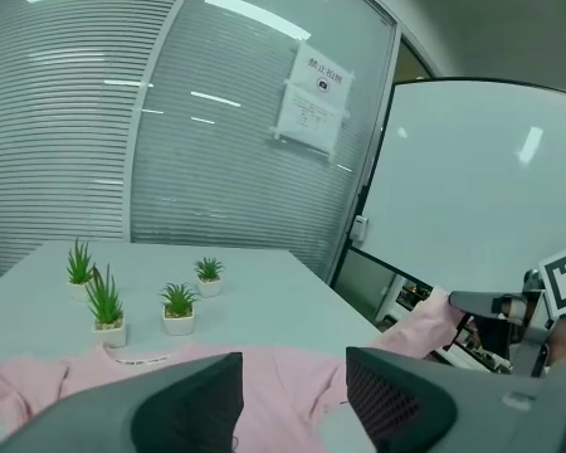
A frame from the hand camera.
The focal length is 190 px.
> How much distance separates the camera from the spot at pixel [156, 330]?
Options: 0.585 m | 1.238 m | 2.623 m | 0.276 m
0.276 m
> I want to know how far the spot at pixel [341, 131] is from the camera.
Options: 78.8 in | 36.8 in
36.8 in
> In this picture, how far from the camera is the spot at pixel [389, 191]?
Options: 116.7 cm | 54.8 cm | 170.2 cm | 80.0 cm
80.0 cm
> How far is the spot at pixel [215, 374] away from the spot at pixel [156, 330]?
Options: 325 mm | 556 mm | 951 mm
325 mm
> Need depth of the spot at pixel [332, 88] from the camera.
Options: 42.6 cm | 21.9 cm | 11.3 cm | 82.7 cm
82.7 cm
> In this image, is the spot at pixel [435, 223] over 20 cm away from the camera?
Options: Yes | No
Yes
